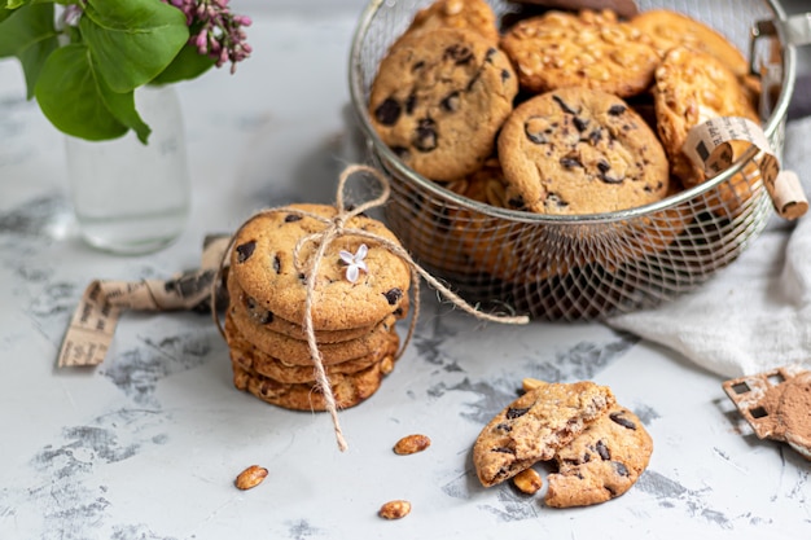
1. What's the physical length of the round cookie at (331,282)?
70 millimeters
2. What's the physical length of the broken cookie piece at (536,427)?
59 millimeters
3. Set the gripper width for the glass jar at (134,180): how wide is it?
59 millimeters
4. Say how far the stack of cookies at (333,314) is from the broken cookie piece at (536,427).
91 millimeters
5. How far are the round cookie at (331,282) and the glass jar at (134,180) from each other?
136 millimeters
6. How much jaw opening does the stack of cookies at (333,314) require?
70 millimeters
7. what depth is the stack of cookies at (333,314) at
602 millimeters
